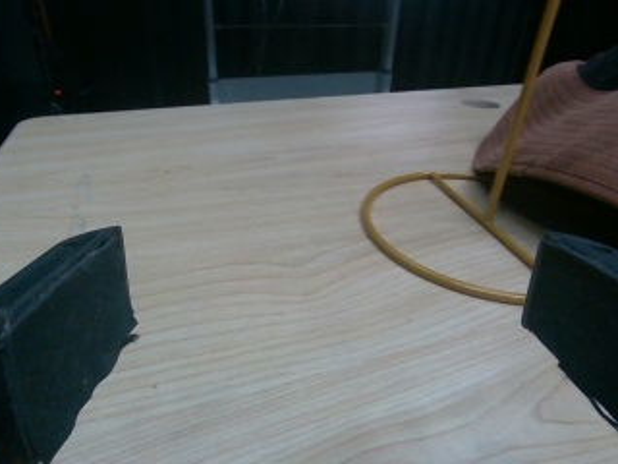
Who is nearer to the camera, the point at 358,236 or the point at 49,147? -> point at 358,236
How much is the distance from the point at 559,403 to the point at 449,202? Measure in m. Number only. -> 0.169
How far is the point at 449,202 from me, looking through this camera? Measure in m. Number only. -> 0.310
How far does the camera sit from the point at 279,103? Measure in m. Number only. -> 0.538
